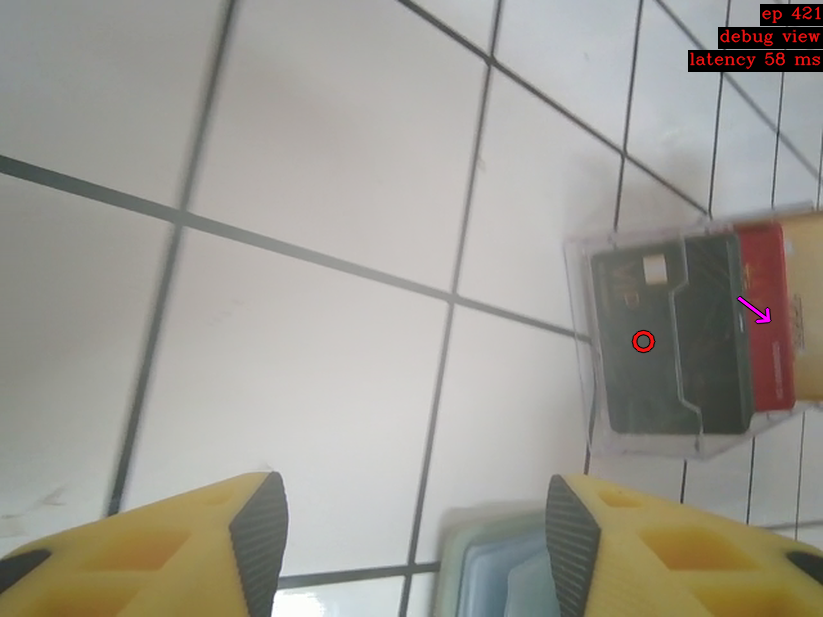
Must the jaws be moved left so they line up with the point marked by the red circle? no
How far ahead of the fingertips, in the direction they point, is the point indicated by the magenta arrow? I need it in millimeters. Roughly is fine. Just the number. 142
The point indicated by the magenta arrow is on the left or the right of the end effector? right
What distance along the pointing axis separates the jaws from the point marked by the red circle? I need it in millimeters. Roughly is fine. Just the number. 128
